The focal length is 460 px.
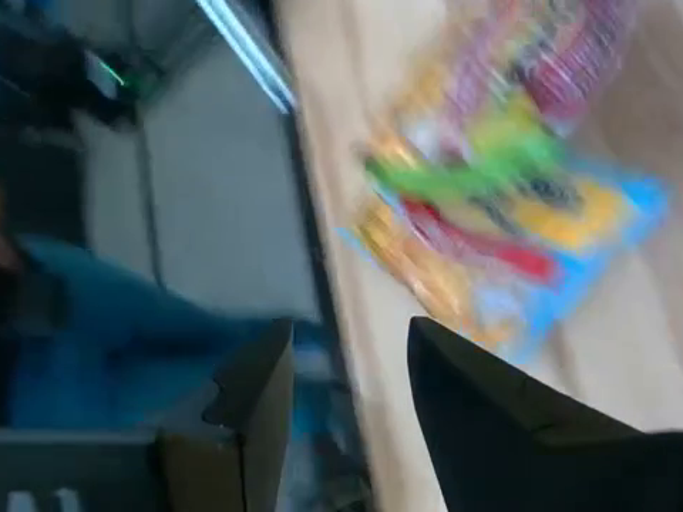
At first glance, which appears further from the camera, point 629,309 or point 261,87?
point 261,87

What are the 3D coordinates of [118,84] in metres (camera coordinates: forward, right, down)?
(0.494, -0.247, -0.190)

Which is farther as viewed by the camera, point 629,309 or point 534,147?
point 629,309

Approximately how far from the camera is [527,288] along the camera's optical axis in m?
0.23

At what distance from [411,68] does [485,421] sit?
28.3 cm

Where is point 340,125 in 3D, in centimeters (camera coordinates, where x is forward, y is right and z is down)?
(34.2, -0.1, -9.6)

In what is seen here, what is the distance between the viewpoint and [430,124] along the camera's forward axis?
0.22 m

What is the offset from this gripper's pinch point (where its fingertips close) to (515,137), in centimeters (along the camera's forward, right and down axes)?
(9.6, 7.2, -7.1)

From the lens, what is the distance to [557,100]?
21.1cm

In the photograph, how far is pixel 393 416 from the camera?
304mm

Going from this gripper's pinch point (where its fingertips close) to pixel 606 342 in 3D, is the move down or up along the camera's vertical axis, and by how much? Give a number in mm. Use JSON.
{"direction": "down", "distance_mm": 23}

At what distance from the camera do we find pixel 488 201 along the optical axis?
23.1 centimetres

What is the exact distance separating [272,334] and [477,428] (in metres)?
0.04

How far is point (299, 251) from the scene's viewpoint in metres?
0.36

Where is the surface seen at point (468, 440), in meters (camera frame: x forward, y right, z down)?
(0.074, 0.020, 0.029)

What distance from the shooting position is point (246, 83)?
1.378 ft

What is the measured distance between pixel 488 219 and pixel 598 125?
0.08 m

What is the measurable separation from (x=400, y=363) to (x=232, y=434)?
0.26 meters

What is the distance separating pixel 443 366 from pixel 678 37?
23.2cm

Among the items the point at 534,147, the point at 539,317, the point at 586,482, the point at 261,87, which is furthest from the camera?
the point at 261,87

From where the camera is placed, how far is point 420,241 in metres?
0.26

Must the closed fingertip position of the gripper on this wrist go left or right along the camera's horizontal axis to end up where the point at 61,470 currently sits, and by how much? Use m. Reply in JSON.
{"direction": "left", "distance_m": 0.024}

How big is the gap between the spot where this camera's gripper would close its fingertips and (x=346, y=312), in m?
0.22

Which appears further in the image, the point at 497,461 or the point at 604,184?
the point at 604,184

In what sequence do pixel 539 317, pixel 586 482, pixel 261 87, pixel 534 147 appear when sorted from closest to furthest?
pixel 586 482, pixel 534 147, pixel 539 317, pixel 261 87

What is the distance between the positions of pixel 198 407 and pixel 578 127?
0.25 meters

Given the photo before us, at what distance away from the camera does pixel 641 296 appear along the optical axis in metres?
0.23
